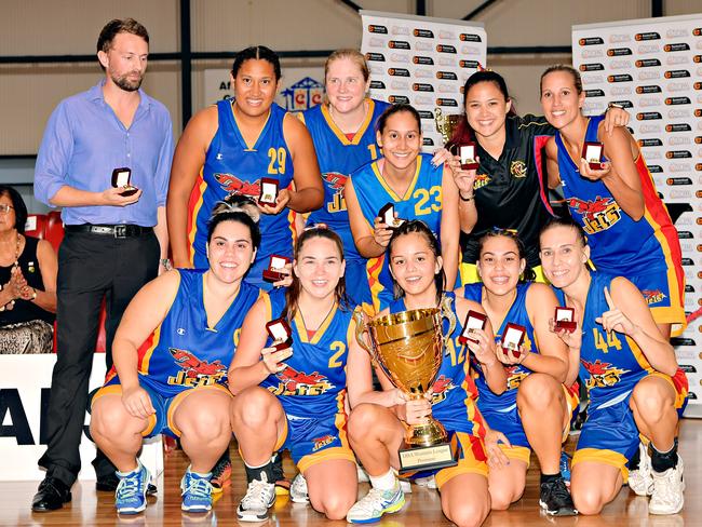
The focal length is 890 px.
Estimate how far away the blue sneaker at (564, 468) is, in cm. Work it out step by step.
Edge pixels: (565, 452), (565, 485)
Real span across the line of sight ≈ 14.7 cm
Apparent span = 485 - 452 = 33 px
Distance = focal length × real span / apparent span = 890 × 14.7 / 33 = 396.5 cm
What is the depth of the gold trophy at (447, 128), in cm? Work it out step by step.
Edge pixels: (444, 112), (444, 144)
Real span across the line of sight ≈ 15.7 cm
Apparent span = 144 - 112 = 32 px
Distance = focal length × real span / apparent span = 890 × 15.7 / 32 = 436.7 cm
